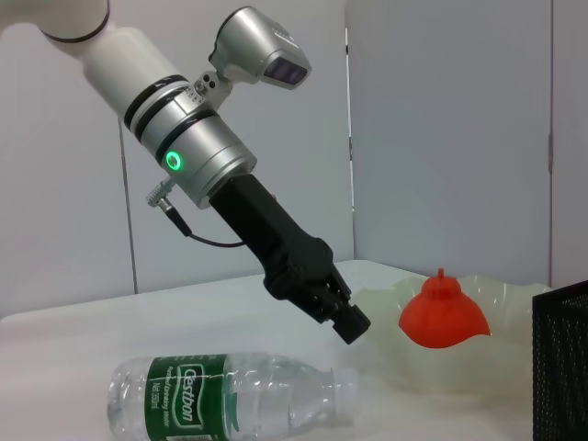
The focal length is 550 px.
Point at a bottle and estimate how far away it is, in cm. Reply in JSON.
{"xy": [233, 397], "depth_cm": 37.3}
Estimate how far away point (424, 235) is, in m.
0.90
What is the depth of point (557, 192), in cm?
68.7
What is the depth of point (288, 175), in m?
0.98
